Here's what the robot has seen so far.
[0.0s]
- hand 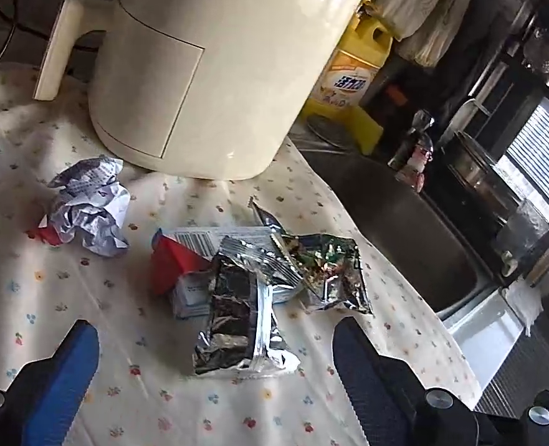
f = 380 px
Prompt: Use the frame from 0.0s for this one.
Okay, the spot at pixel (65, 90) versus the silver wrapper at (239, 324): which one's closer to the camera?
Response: The silver wrapper at (239, 324).

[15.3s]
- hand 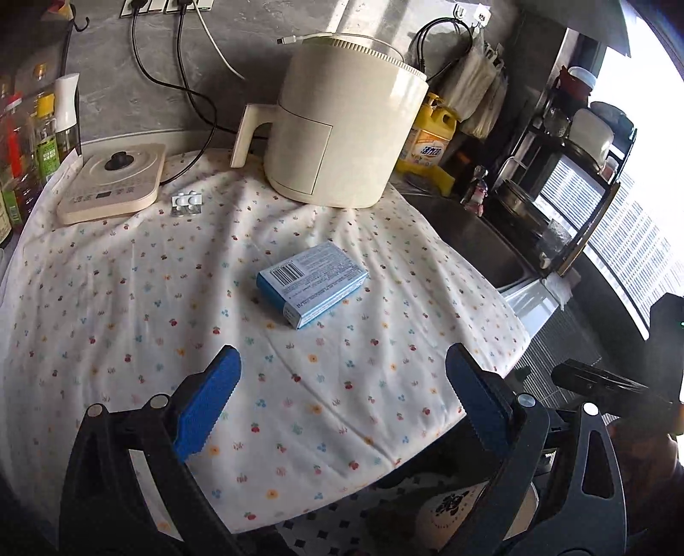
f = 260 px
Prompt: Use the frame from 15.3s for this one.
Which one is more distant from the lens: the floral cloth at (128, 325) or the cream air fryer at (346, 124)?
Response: The cream air fryer.

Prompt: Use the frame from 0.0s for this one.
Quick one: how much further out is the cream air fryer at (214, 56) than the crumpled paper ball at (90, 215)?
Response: 0.047m.

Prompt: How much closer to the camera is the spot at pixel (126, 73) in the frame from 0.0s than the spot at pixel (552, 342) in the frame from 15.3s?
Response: 0.409m.

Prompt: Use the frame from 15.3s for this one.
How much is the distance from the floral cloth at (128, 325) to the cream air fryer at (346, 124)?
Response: 0.341m.

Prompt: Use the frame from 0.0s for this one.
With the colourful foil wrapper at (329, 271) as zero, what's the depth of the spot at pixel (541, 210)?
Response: 0.444m.

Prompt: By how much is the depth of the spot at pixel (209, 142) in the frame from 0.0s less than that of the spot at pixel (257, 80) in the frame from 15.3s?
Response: 0.055m.

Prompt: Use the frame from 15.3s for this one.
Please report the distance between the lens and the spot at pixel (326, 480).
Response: 0.149m.

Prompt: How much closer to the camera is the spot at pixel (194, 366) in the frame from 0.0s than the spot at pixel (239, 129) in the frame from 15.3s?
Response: 0.118m.

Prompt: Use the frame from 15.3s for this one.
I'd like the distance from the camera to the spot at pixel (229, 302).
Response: 0.230m.

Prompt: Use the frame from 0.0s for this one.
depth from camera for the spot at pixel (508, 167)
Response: 0.825m.

